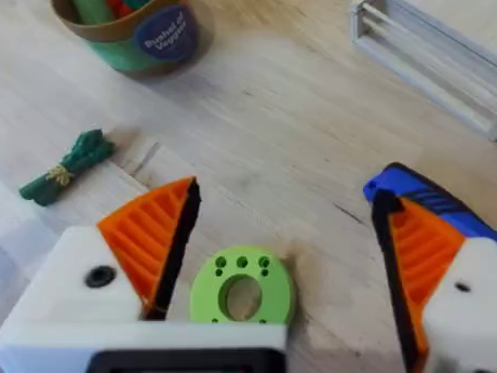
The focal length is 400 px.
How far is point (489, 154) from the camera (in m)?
0.355
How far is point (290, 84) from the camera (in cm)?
42.8
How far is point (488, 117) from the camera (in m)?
0.359
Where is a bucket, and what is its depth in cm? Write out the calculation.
Position in the image: (146, 42)
Opposite edges: (70, 29), (197, 29)
Apparent size = 197 - 70 = 127 px
Physical size ≈ 12.9 cm
Depth = focal length × physical size / apparent size = 400 × 12.9 / 127 = 40.6 cm
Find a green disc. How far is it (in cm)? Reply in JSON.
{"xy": [240, 263], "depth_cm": 34.3}
